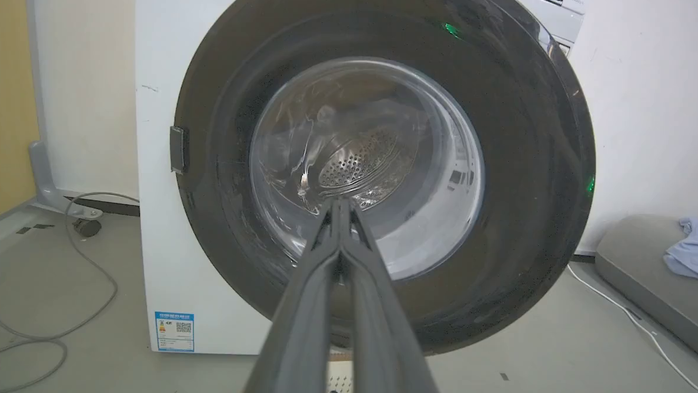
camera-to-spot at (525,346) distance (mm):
833
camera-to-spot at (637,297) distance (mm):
1112
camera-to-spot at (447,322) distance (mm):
381
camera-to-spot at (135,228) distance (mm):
923
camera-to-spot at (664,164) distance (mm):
1181
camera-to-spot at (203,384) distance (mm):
558
